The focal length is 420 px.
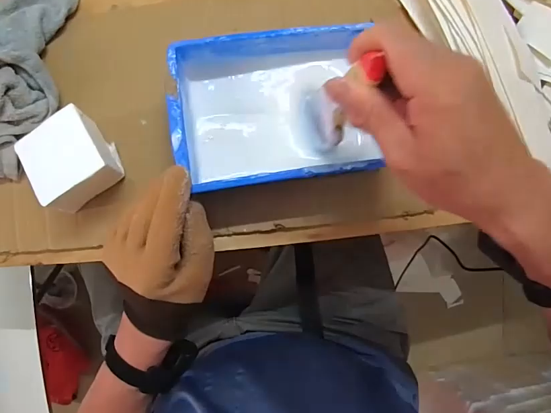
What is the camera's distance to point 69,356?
0.973 metres

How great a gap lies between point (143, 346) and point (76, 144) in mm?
208

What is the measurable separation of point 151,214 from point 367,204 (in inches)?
7.95

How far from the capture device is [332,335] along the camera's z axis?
0.526 m

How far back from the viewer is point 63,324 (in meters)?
0.989

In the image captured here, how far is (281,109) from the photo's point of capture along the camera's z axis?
1.237 ft

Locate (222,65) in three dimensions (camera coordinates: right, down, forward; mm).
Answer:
(-47, -129, 361)

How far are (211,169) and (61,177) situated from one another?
13.3 centimetres

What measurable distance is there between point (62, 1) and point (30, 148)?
0.630 ft

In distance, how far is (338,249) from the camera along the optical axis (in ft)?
1.904

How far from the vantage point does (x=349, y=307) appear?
0.546m

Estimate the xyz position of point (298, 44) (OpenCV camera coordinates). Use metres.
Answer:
(0.023, -0.144, 0.352)

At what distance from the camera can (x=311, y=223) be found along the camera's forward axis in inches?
15.71

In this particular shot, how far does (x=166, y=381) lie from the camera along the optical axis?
1.378ft

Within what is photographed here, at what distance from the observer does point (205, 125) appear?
37.0 centimetres

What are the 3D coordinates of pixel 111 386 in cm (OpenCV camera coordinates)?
(-16.6, 18.8, 37.6)
